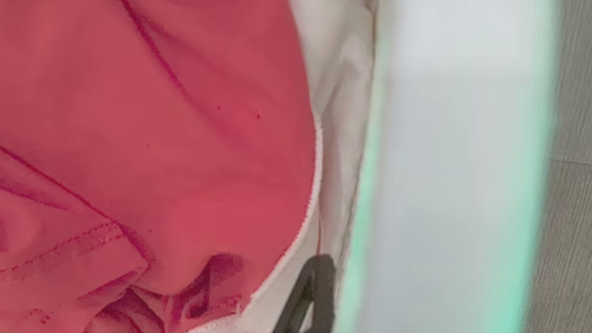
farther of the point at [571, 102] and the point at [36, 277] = the point at [571, 102]
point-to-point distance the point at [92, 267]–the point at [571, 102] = 32 centimetres
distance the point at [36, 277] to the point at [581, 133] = 34 centimetres
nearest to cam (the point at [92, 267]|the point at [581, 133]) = the point at [92, 267]
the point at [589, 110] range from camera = 33 centimetres
